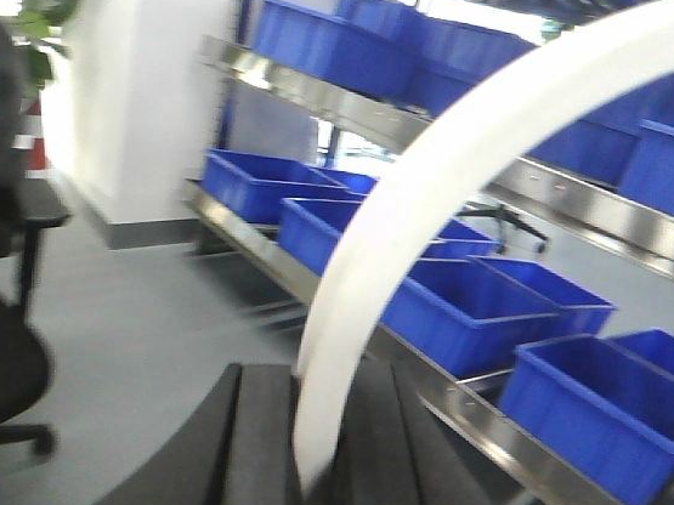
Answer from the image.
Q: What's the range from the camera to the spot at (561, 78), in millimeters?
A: Somewhere near 83 millimeters.
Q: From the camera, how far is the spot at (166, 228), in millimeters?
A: It's about 2693 millimeters away.
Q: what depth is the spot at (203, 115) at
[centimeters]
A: The camera is 243.0 centimeters from the spot at (203, 115).
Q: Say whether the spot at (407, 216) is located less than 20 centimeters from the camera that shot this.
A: Yes
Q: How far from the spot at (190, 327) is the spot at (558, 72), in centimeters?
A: ~223.8 centimeters
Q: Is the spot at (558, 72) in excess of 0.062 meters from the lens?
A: Yes
